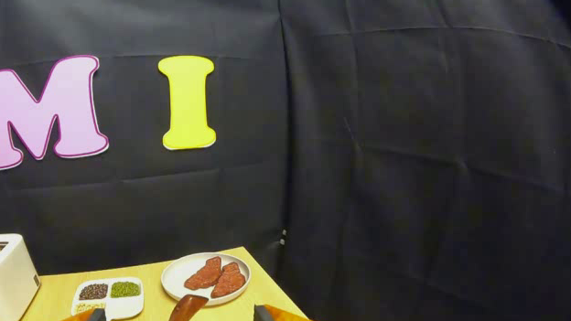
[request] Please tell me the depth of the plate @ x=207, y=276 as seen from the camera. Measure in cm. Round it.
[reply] Looks like 59 centimeters.
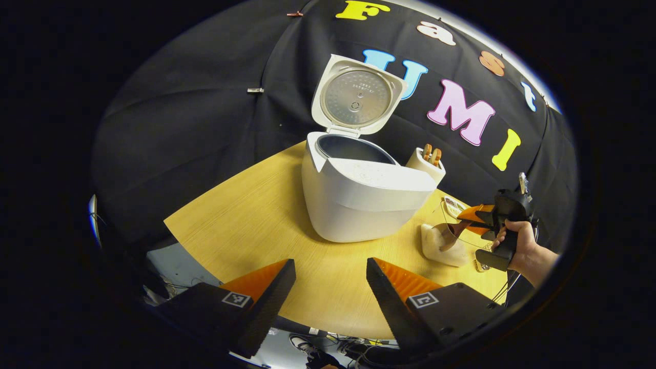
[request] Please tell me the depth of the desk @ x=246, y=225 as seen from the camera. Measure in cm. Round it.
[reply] Looks like 29 centimeters.
